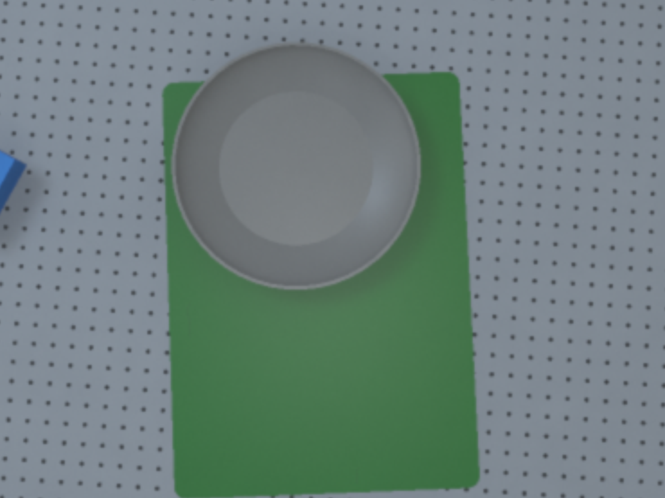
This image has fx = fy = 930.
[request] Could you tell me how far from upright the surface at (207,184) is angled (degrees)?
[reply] 64
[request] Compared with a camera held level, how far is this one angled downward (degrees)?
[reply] 87
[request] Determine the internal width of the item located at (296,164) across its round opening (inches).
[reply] 7.8
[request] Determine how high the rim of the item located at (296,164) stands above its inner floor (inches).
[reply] 0.9
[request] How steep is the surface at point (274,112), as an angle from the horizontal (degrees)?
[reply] 0
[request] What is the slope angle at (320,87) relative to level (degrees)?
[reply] 23
